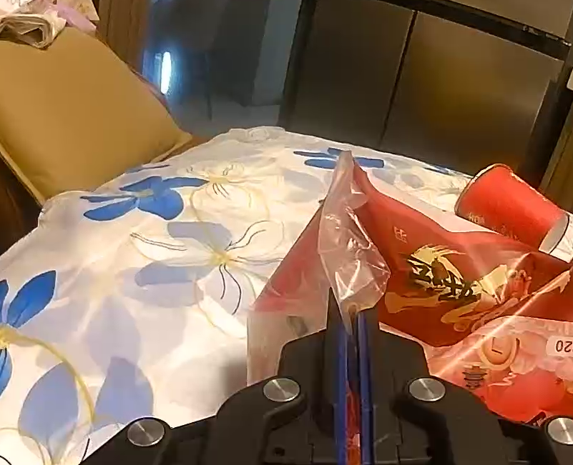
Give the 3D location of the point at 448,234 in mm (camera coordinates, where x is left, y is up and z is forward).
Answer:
(-54, -1, 142)

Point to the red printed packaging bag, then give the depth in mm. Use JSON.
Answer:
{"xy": [470, 294], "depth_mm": 131}

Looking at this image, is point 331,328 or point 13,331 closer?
point 331,328

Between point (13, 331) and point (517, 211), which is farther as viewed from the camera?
point (517, 211)

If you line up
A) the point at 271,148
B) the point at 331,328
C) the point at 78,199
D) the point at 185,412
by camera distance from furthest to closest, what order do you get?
1. the point at 271,148
2. the point at 78,199
3. the point at 185,412
4. the point at 331,328

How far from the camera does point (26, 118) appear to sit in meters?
0.501

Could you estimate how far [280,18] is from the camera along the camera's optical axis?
1187 millimetres

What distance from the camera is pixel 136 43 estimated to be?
939mm

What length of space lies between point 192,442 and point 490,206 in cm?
33.2

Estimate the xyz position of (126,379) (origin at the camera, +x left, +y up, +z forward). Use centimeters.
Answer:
(7.2, -6.5, 17.8)

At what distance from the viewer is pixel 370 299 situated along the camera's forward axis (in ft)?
0.368

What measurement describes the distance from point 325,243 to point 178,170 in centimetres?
28.6

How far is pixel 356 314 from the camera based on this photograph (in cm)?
10.5

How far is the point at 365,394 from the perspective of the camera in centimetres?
8.0

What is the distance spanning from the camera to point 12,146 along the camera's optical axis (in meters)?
0.489

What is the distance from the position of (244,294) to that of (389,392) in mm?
169

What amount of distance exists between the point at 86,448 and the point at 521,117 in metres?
0.905

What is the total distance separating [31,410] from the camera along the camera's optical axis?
15.4 centimetres
